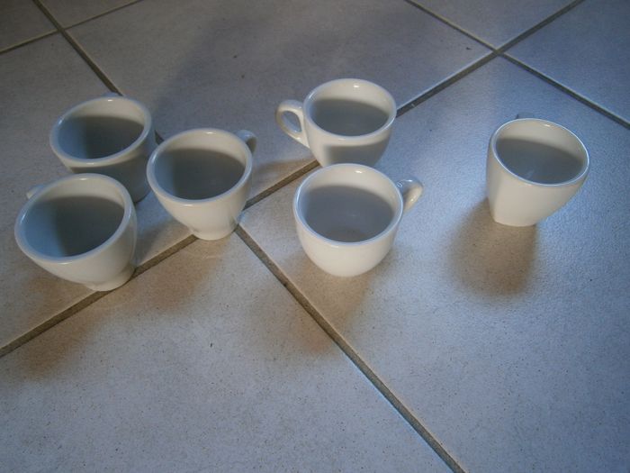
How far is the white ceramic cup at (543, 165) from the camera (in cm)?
33.0
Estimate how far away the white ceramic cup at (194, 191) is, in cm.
32.5
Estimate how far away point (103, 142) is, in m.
0.317
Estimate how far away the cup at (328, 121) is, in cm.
35.3
